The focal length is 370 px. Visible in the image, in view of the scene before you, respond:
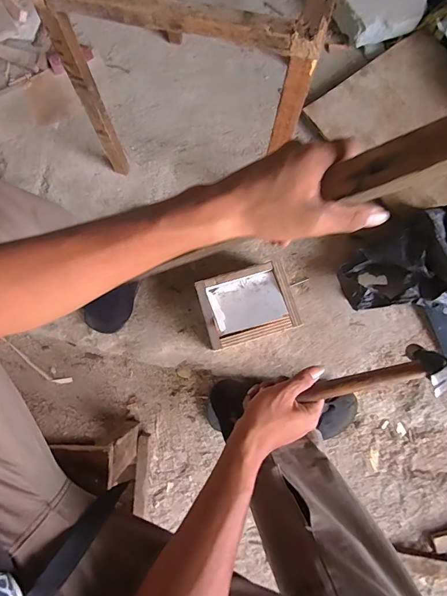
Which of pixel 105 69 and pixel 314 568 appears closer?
pixel 314 568

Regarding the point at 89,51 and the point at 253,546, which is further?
the point at 89,51

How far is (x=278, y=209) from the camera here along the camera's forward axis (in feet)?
0.882

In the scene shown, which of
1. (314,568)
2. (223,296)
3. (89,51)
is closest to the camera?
(314,568)

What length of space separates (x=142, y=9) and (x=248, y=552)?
32.93 inches

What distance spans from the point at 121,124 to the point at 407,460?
2.967 ft

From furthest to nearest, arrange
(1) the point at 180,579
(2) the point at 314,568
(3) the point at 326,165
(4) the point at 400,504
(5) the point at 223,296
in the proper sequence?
(4) the point at 400,504 > (5) the point at 223,296 > (2) the point at 314,568 > (1) the point at 180,579 > (3) the point at 326,165

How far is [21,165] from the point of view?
76.3cm

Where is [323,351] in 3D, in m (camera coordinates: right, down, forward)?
(0.189, 0.098, 0.718)

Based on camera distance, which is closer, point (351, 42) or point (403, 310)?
point (403, 310)

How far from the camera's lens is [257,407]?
0.442 m

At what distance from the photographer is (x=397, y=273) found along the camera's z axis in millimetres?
705

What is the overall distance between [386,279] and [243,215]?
0.533 metres

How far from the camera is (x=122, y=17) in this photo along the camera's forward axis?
37.3cm

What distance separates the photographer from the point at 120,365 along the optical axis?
73.6cm

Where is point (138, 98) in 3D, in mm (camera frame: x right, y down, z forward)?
(-198, -464, 798)

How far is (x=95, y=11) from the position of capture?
1.224ft

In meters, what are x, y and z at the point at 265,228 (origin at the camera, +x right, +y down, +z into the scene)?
(0.032, -0.054, 0.278)

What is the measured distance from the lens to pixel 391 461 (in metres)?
0.732

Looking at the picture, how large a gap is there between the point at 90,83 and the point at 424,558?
0.953 metres

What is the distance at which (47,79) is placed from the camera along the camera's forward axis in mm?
798

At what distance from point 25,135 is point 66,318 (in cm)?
43.0

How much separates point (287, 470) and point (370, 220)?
0.391 meters
